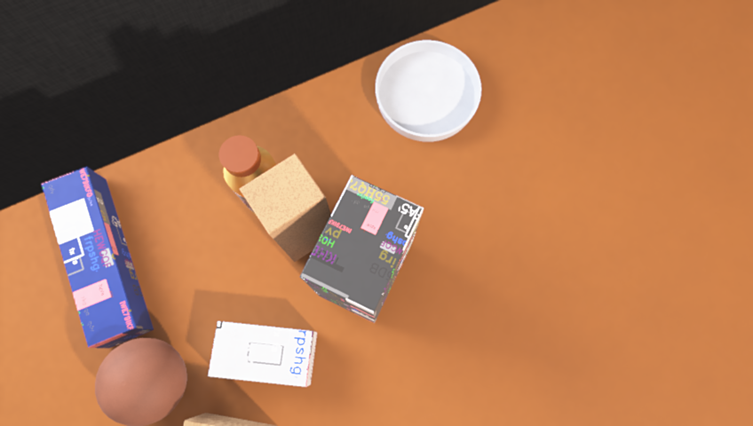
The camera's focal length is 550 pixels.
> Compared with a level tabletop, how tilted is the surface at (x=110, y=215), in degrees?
90
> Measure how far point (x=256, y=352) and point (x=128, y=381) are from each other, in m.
0.10
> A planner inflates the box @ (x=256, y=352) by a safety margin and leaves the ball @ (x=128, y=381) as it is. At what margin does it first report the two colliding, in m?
0.02
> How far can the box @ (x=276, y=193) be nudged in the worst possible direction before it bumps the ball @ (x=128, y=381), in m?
0.13
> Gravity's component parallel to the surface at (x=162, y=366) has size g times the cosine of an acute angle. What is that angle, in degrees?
39
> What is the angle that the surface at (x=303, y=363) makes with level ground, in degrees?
1
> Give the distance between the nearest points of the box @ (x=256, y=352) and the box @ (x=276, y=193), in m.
0.06
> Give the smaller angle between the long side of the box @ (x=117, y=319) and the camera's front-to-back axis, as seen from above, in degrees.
23
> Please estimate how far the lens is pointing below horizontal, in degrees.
76
